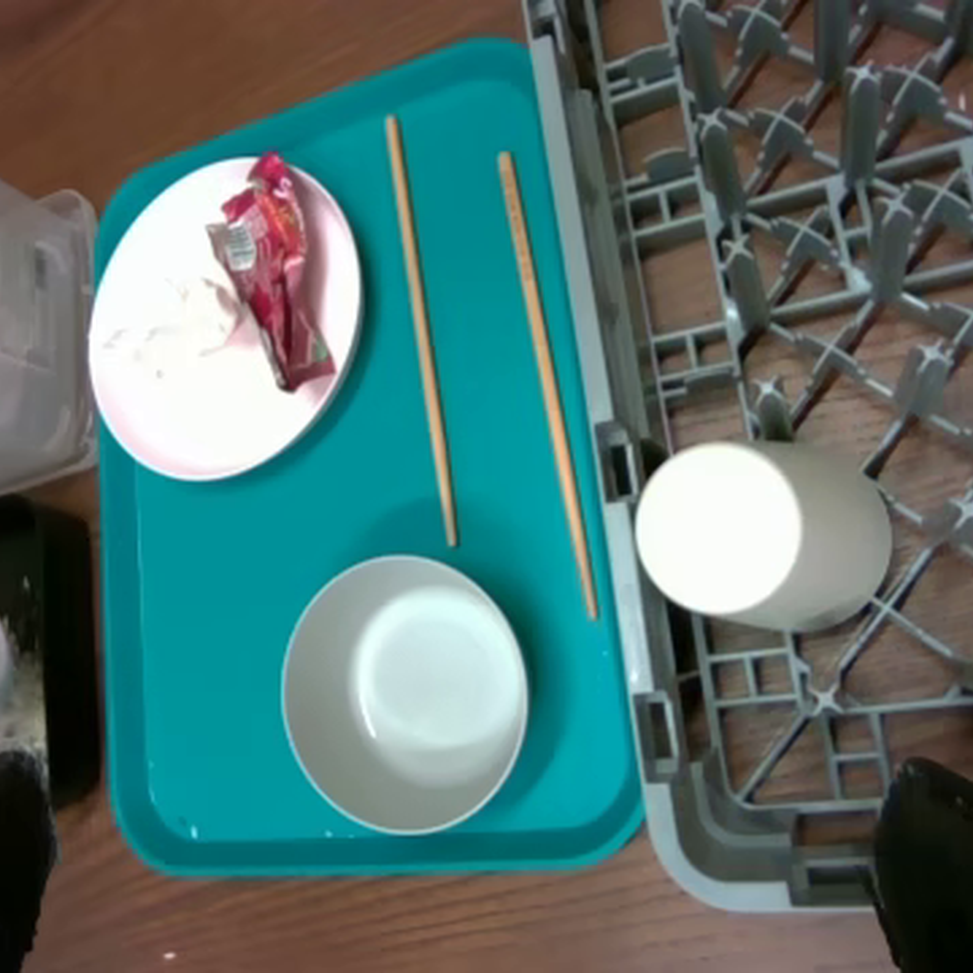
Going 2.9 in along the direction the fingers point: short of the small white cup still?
Yep.
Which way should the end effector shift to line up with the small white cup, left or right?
Right.
